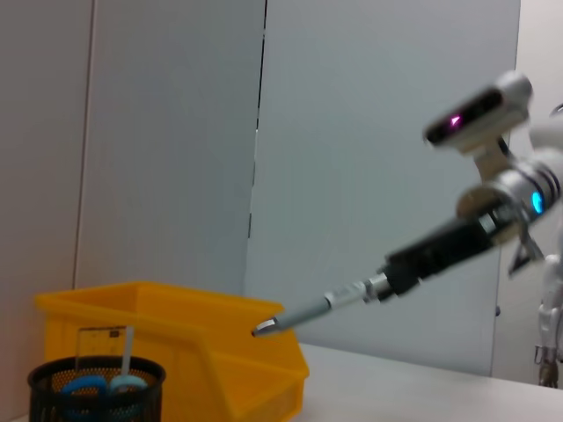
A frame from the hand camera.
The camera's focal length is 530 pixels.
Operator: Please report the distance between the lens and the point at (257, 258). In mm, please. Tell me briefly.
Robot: Maybe 923 mm.
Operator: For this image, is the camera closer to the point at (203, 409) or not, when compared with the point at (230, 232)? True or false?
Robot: True
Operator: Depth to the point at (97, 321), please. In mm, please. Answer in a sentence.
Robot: It's roughly 459 mm from the lens.
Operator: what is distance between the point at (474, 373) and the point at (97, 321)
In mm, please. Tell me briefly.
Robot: Roughly 554 mm.
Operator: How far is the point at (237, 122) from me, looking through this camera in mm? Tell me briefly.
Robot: About 860 mm from the camera.
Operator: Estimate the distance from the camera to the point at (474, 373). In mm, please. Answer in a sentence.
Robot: That's 773 mm.
